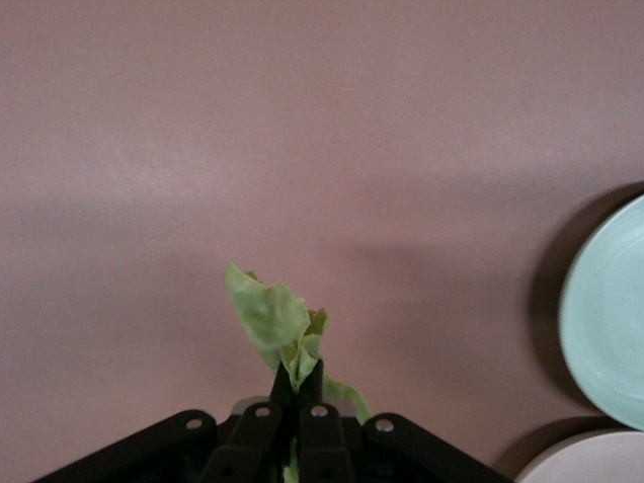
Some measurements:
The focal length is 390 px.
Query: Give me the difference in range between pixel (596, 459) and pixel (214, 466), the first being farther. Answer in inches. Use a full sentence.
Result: In this image, pixel (596, 459) is behind pixel (214, 466) by roughly 9 in.
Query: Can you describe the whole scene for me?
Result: My black gripper is at the bottom of the view, with a crumpled pale green leaf held between its fingers. Below is a smooth, pinkish surface that is mostly empty. At the right edge, a pale blue-green round dish and a whitish round object are partly in view, both casting dark shadows.
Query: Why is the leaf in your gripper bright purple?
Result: The leaf isn't purple; it's pale green.
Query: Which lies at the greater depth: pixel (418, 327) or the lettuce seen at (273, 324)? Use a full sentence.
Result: Of pixel (418, 327) and the lettuce seen at (273, 324), the one farther from the camera is pixel (418, 327).
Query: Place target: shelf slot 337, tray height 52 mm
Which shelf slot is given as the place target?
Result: The place target is shelf slot 337.
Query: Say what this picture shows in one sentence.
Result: A black gripper holds a piece of leafy green that looks like lettuce above a plain pinkish surface, with two round dish-like objects partly visible at the right.
